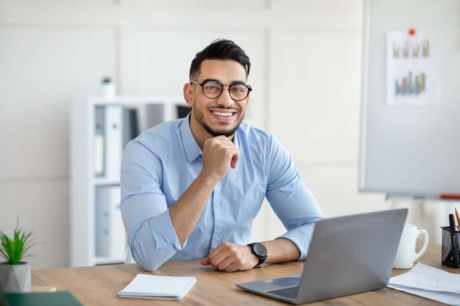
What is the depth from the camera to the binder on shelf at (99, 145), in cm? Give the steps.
Opposite edges: (99, 105), (99, 177)
Physical size parallel to the image plane ~ 24.2 cm
Size in pixels = 177 - 105 = 72 px
Focal length ~ 1030 px
Distance from the camera = focal length * physical size / size in pixels = 1030 * 24.2 / 72 = 346.2 cm
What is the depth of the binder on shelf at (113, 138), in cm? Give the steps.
Opposite edges: (114, 105), (114, 180)
Physical size parallel to the image plane ~ 25.3 cm
Size in pixels = 180 - 105 = 75 px
Distance from the camera = focal length * physical size / size in pixels = 1030 * 25.3 / 75 = 347.5 cm
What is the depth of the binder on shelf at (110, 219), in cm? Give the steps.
Opposite edges: (111, 185), (111, 261)
Physical size parallel to the image plane ~ 25.8 cm
Size in pixels = 261 - 185 = 76 px
Distance from the camera = focal length * physical size / size in pixels = 1030 * 25.8 / 76 = 349.7 cm
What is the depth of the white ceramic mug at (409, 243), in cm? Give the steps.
Opposite edges: (416, 225), (404, 269)
Physical size parallel to the image plane ~ 9.7 cm
Size in pixels = sqrt((416 - 404)**2 + (269 - 225)**2) = 46 px
Distance from the camera = focal length * physical size / size in pixels = 1030 * 9.7 / 46 = 217.2 cm
